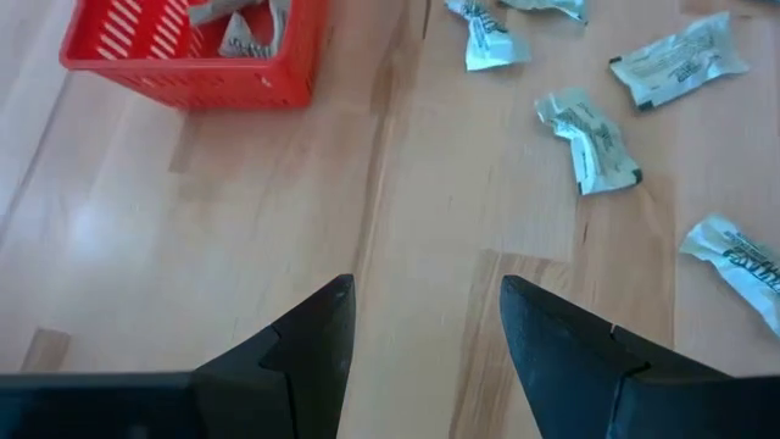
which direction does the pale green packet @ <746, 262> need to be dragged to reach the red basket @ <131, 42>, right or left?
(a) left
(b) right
a
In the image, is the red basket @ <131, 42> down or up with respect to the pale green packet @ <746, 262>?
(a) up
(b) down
a
